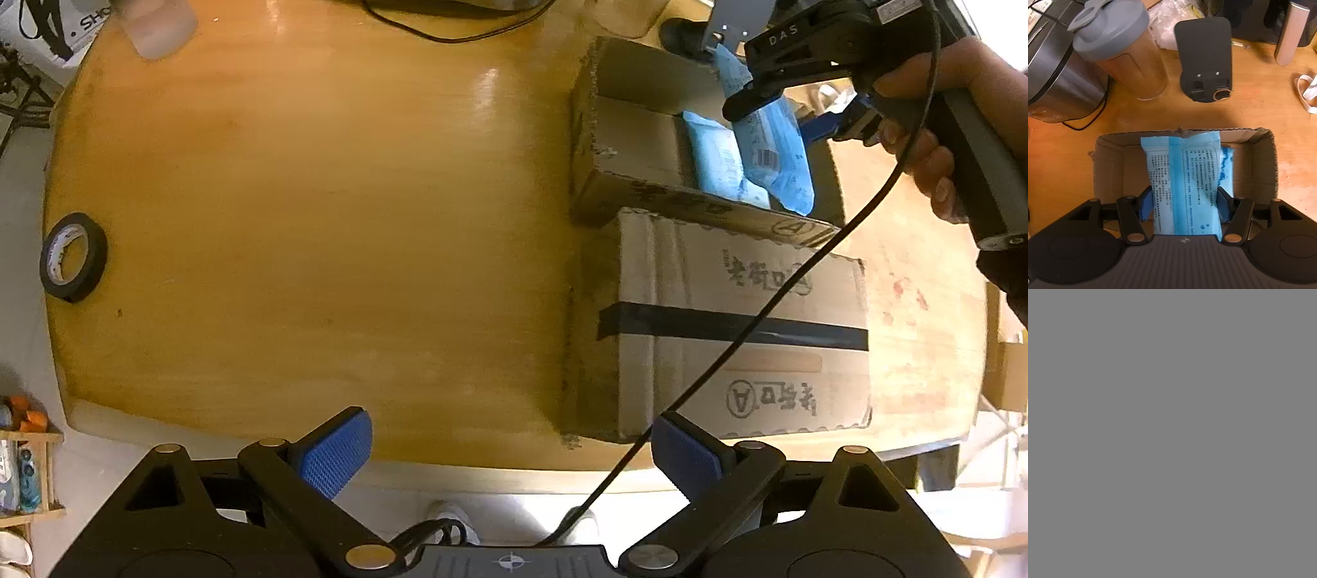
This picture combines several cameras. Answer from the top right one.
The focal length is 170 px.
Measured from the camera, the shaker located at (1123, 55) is 152 millimetres away.
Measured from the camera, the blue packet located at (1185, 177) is 126 millimetres away.
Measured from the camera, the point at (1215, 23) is 142 millimetres away.
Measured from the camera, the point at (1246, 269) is 37 millimetres away.
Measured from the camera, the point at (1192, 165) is 128 millimetres away.
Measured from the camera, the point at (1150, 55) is 184 millimetres away.
